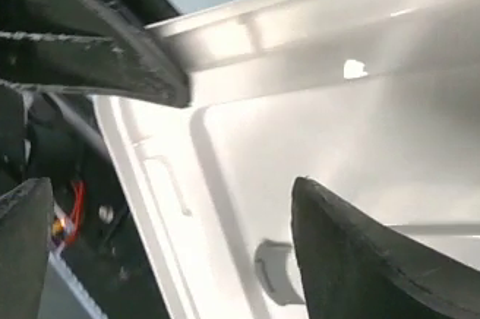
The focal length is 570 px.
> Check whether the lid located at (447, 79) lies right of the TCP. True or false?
true
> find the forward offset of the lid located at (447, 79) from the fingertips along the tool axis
approx. 0.033 m
